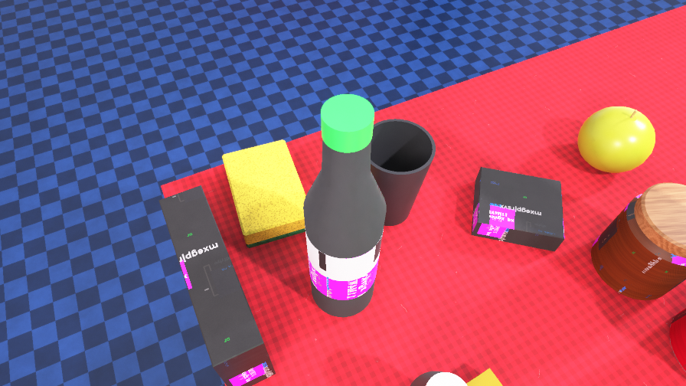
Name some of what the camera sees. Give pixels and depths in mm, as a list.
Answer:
- bottle [344, 210]: 299 mm
- sponge [266, 192]: 474 mm
- box [215, 291]: 351 mm
- cup [400, 155]: 467 mm

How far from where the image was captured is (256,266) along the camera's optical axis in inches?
17.91

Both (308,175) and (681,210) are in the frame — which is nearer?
(681,210)

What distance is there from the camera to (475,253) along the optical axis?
0.467 metres

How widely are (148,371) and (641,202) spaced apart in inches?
43.20

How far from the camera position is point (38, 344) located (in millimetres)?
1139

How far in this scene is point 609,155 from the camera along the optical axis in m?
0.491

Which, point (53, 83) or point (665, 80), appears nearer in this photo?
point (665, 80)

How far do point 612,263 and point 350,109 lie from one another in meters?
0.318

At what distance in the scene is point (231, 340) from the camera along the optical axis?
329 mm

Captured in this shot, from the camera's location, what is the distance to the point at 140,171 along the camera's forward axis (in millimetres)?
1462

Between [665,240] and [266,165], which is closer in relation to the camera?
[665,240]

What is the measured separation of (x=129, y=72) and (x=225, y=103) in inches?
16.50

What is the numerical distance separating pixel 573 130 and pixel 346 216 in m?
0.403

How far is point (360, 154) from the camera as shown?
26.7 cm

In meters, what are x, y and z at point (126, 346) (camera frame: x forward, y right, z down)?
(1.138, -0.536, 0.380)

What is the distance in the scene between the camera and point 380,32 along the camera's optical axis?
6.276 ft

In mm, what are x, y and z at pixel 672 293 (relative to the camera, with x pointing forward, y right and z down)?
(444, 319, 97)
